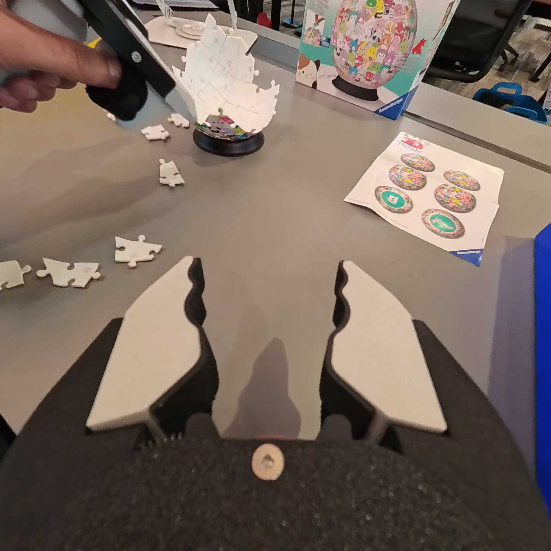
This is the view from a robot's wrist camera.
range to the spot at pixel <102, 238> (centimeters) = 22.7
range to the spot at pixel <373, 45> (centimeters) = 38.0
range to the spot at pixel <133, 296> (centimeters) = 19.8
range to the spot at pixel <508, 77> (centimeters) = 281.1
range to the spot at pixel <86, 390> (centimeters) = 6.3
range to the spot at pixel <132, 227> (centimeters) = 23.8
